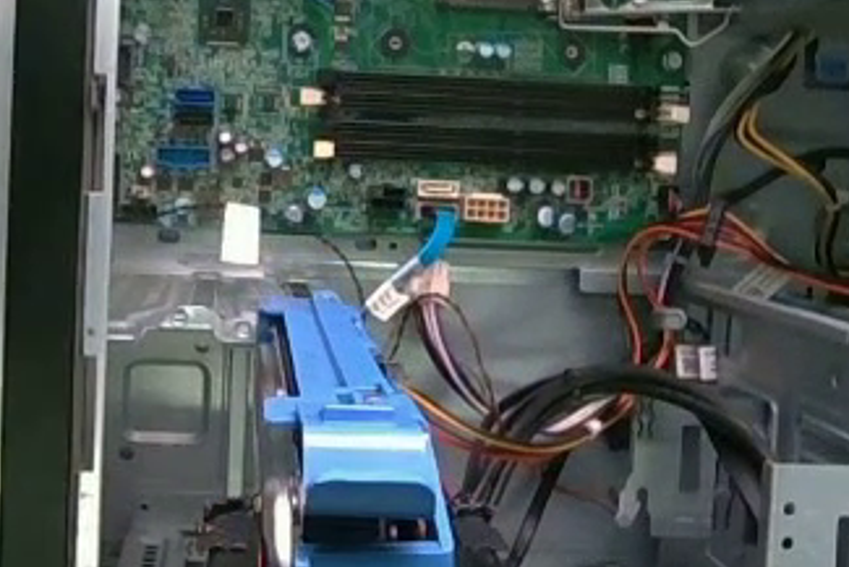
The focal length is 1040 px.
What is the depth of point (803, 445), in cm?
33.8
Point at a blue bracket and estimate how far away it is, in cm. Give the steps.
Pixel: (372, 550)
Edges: (301, 527), (447, 513)
Size in the image = sqrt((447 - 301)**2 + (527 - 513)**2) = 147 px
Physical size ~ 2.0 cm
Distance from the camera = focal length * physical size / size in the image = 1040 * 2.0 / 147 = 14.1 cm
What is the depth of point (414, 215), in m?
0.434
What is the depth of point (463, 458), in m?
0.413
